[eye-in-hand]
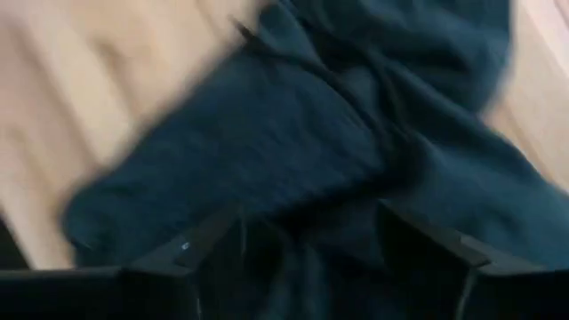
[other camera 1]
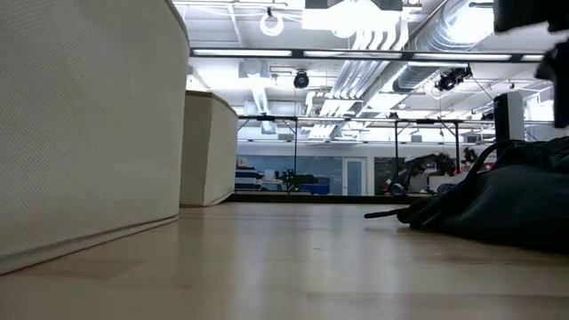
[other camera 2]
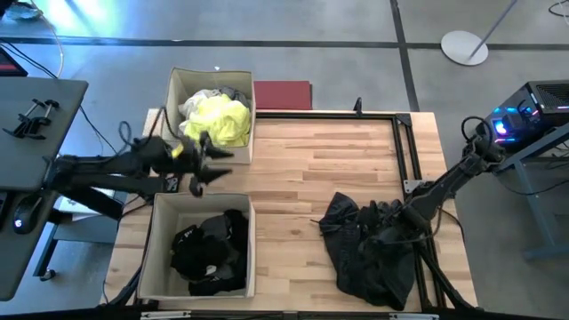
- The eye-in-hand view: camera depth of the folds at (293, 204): 8.0 inches.
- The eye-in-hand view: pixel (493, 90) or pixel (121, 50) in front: Pixel (493, 90).
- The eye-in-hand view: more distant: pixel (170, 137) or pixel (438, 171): Pixel (170, 137).
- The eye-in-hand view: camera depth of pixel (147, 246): 8.4 inches.
